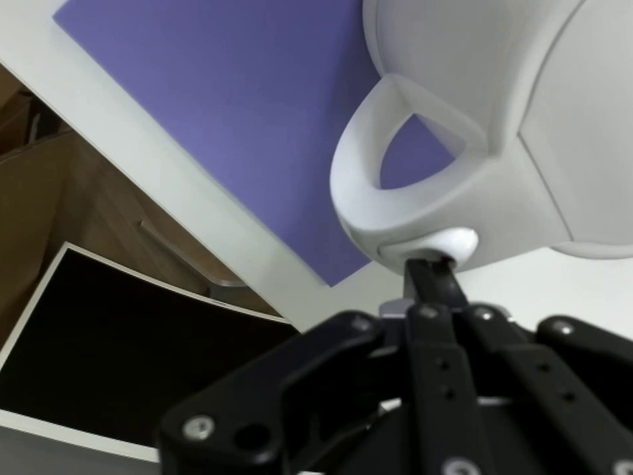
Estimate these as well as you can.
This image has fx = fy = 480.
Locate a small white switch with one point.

461,241

